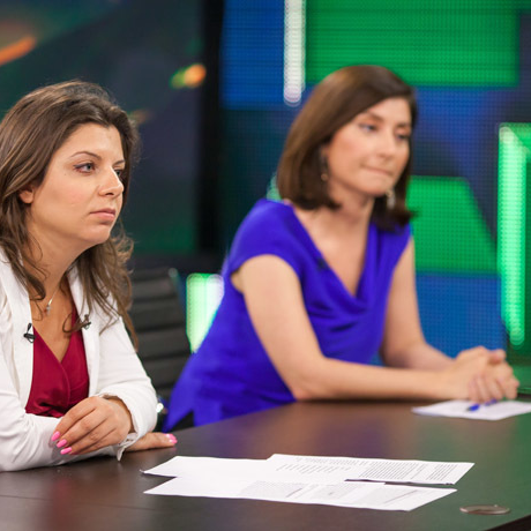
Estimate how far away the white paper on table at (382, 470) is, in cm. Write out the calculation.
Edge pixels: (267, 465), (465, 474)
True span parallel to the image plane ≈ 34.4 cm
Span in pixels = sqrt((465 - 267)^2 + (474 - 465)^2) = 198 px
Focal length ≈ 1960 px
Distance = focal length * true span / span in pixels = 1960 * 34.4 / 198 = 340.5 cm
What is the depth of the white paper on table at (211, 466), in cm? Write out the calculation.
Edge pixels: (153, 467), (262, 466)
True span parallel to the image plane ≈ 19.2 cm
Span in pixels = sqrt((262 - 153)^2 + (467 - 466)^2) = 109 px
Distance = focal length * true span / span in pixels = 1960 * 19.2 / 109 = 345.2 cm
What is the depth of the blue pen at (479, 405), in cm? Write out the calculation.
Edge pixels: (466, 411), (496, 399)
True span parallel to the image plane ≈ 7.7 cm
Span in pixels = sqrt((496 - 466)^2 + (411 - 399)^2) = 32 px
Distance = focal length * true span / span in pixels = 1960 * 7.7 / 32 = 471.6 cm
